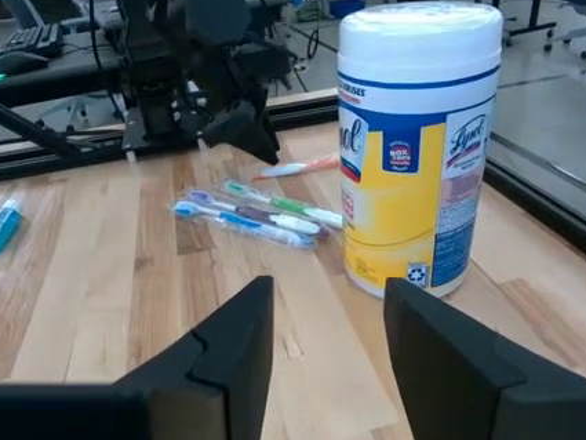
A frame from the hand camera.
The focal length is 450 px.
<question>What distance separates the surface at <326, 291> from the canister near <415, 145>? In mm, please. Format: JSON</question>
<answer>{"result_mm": 157}</answer>
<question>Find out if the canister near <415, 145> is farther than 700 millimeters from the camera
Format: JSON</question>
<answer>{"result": false}</answer>
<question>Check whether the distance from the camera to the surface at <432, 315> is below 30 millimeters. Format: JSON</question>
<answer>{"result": false}</answer>
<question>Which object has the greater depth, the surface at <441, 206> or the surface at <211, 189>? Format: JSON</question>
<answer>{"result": "surface at <211, 189>"}</answer>
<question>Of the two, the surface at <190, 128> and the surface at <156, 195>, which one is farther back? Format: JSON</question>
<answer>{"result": "surface at <190, 128>"}</answer>
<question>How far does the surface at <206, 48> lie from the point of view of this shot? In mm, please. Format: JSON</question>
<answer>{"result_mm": 460}</answer>
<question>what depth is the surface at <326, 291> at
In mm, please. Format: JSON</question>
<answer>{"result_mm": 391}</answer>
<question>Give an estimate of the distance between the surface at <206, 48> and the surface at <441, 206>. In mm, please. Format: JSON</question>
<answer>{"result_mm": 292}</answer>
